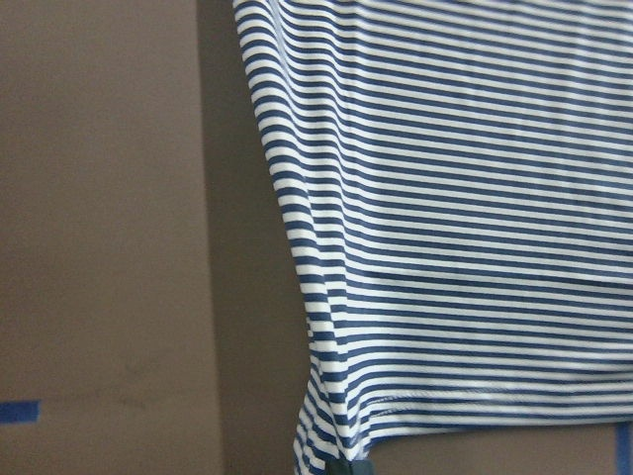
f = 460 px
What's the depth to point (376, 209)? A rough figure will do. It's roughly 0.27 m from the lens.
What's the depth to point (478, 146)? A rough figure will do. It's roughly 0.28 m from the lens.
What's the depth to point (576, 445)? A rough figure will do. It's roughly 0.27 m from the lens.
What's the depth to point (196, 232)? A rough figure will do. It's roughly 0.25 m from the lens.
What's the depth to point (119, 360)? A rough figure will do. It's roughly 0.24 m from the lens.
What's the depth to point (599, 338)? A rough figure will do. It's roughly 0.28 m from the lens.
